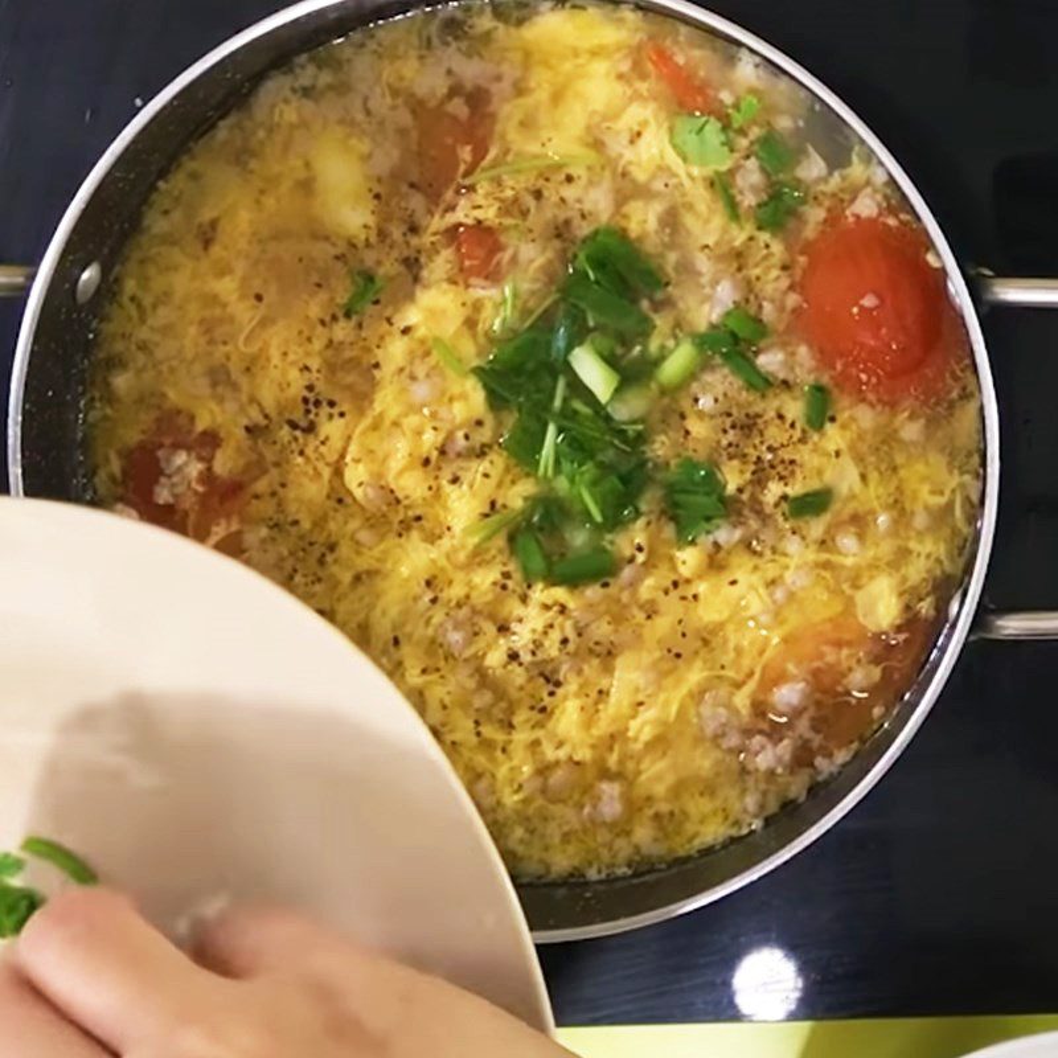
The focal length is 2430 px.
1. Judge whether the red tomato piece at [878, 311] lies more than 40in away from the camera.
No
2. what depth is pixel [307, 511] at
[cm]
57.9cm
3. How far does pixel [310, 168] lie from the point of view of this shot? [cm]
58.0cm
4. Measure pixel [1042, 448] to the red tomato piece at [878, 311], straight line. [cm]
6.9cm
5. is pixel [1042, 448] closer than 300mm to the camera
No
